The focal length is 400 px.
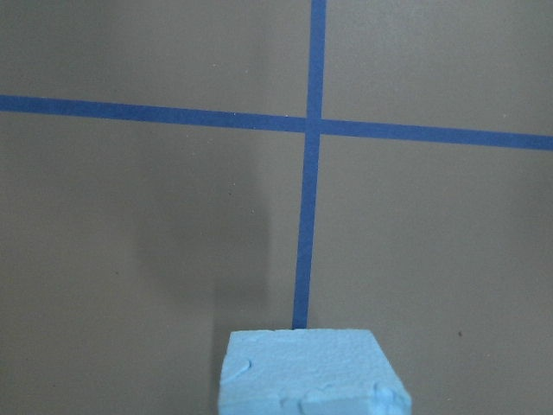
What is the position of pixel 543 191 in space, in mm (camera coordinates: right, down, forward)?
(185, -12, 277)

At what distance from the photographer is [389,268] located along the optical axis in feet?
0.89

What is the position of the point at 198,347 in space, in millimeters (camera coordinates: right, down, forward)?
(-51, 91, 264)

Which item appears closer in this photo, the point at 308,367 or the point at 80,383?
the point at 308,367

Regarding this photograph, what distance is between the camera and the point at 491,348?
0.28 meters

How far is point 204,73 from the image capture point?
10.03 inches

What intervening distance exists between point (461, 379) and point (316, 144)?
7.55 inches

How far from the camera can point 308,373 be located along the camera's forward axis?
0.430ft

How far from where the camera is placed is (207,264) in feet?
0.86

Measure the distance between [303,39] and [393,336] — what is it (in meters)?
0.21

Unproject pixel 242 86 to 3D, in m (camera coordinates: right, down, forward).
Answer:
(-0.022, -0.079, 0.257)

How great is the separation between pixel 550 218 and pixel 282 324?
0.20 metres

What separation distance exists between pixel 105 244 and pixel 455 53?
0.26 metres

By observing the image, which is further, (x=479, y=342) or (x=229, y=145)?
(x=479, y=342)

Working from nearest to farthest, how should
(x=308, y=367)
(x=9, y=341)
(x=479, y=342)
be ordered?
(x=308, y=367)
(x=9, y=341)
(x=479, y=342)

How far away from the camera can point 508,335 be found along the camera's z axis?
280 mm

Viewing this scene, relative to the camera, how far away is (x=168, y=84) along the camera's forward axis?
25.3 centimetres

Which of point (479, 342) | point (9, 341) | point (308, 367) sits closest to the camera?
point (308, 367)

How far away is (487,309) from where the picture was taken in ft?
0.91

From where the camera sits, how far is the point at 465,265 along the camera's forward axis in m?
0.28

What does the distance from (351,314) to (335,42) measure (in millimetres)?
180

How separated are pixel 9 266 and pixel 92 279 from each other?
0.169 feet
